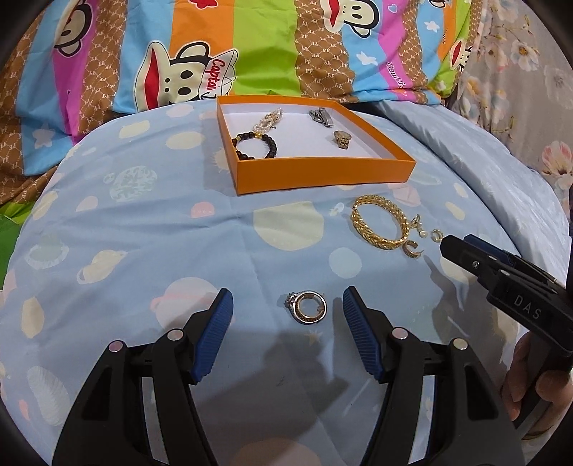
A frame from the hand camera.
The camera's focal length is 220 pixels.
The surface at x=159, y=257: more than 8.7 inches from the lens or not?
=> no
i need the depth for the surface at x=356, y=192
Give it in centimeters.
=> 20.5 centimeters
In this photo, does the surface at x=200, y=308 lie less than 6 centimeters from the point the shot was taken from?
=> no
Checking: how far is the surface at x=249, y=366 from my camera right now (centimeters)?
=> 9.9 centimeters
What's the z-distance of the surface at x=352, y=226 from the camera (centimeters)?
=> 17.3 centimeters
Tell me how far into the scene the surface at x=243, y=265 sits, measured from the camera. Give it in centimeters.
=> 13.9 centimeters
